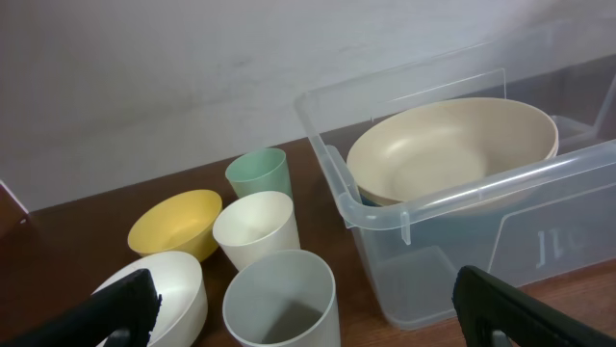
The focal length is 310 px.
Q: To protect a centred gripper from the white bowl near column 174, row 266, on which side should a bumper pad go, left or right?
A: Left
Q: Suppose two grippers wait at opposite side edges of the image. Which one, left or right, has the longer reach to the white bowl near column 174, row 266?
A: Right
